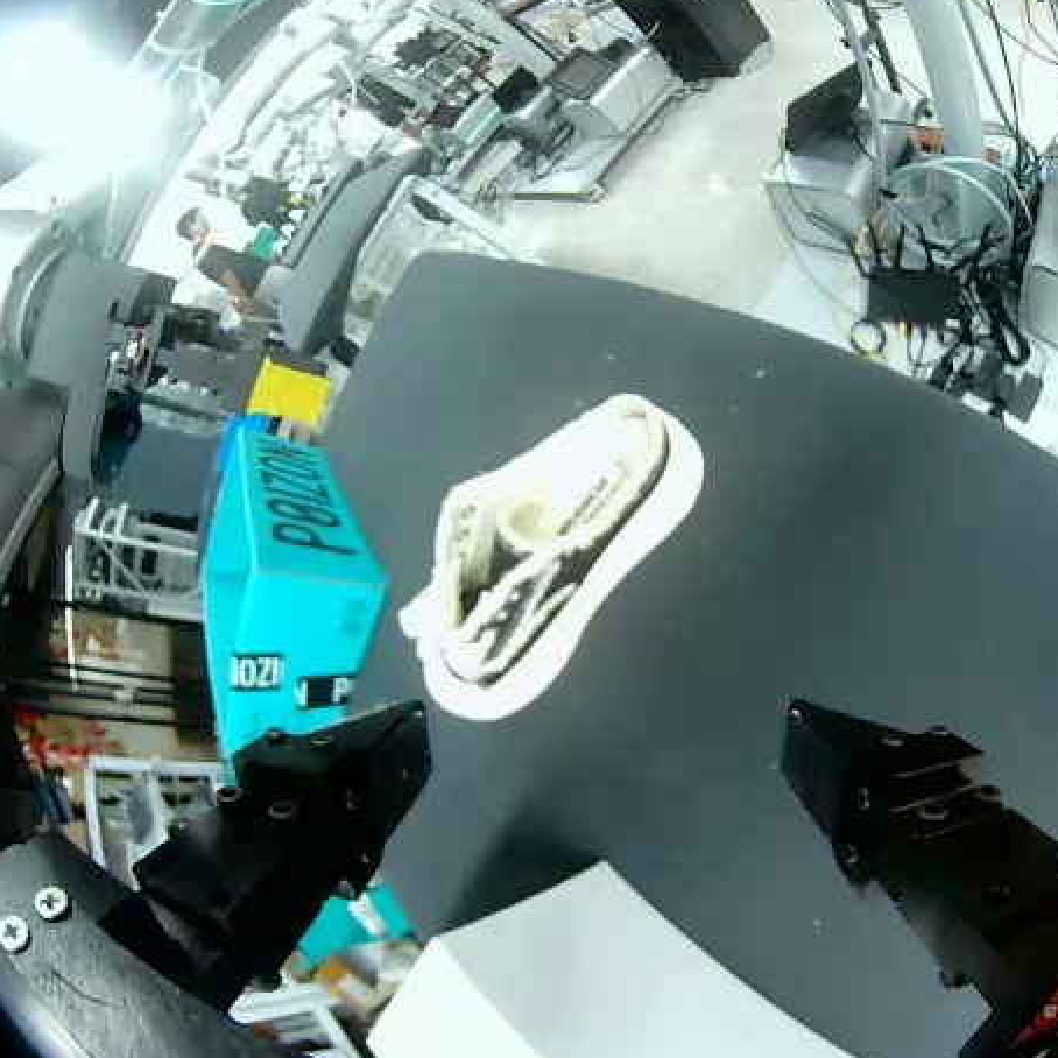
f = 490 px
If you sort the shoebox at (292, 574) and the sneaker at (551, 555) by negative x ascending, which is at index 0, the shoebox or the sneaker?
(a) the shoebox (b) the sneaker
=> (b)
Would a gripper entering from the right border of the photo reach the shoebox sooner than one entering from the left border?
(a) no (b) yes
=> (a)
